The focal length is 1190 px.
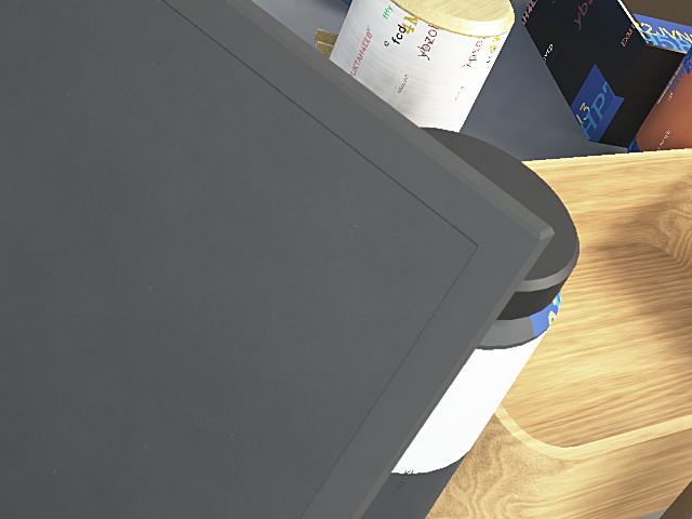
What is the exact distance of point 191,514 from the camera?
0.264 metres

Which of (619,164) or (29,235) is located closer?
(29,235)

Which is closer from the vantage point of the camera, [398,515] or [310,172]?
[310,172]

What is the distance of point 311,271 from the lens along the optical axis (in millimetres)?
238

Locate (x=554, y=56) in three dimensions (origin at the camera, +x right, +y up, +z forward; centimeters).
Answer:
(12.9, 12.6, 73.7)

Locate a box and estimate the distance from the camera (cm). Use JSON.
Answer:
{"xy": [613, 56], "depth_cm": 67.7}

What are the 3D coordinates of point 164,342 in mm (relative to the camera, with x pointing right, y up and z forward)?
(-39, -18, 259)

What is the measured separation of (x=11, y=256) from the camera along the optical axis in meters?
0.277

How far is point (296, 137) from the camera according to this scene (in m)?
0.234

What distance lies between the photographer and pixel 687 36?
0.677 m

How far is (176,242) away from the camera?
0.253 m

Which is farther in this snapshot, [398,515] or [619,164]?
[619,164]

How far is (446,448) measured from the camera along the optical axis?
0.352m

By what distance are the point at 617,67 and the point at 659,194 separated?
0.106 meters

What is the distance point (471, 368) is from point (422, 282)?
104mm

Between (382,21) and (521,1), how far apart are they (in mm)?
348

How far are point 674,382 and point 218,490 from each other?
1.113 ft

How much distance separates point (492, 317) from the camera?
0.225 meters
